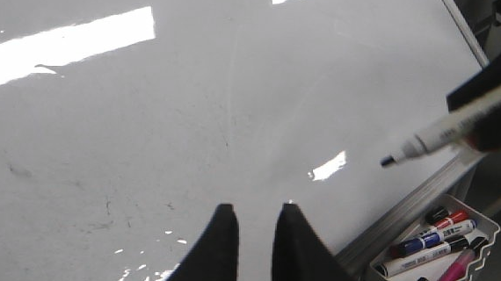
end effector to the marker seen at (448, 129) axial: 12 centimetres
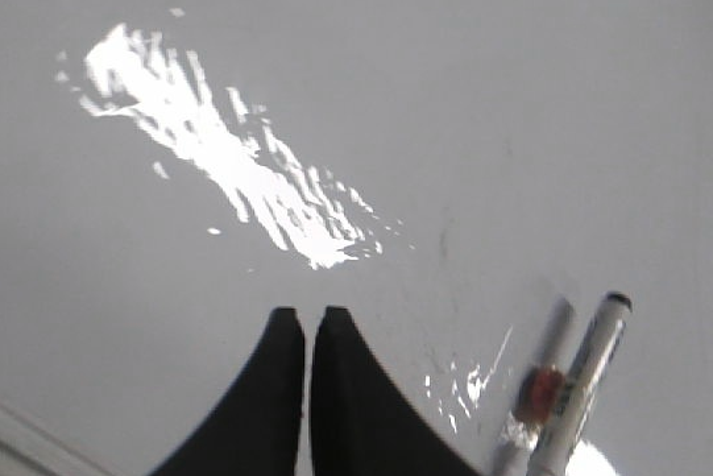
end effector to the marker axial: 16 centimetres
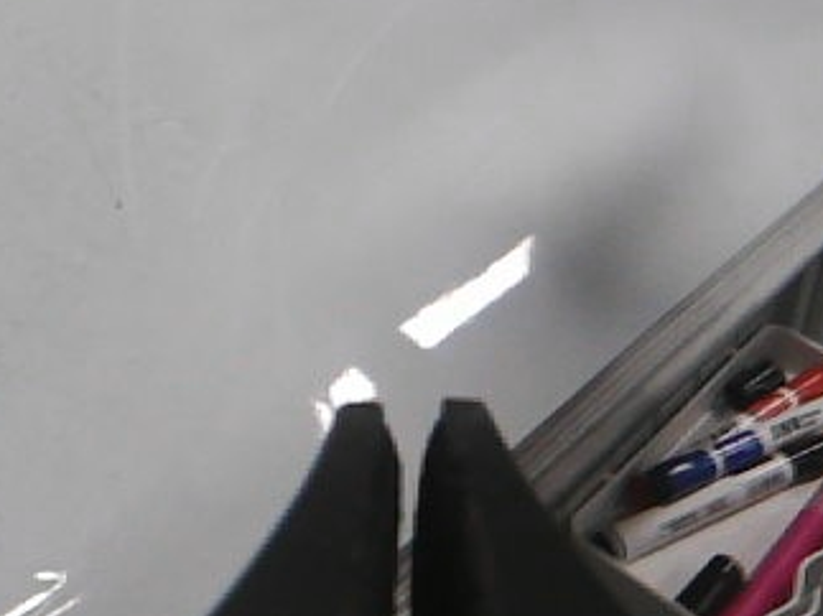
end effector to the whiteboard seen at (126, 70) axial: 20 centimetres
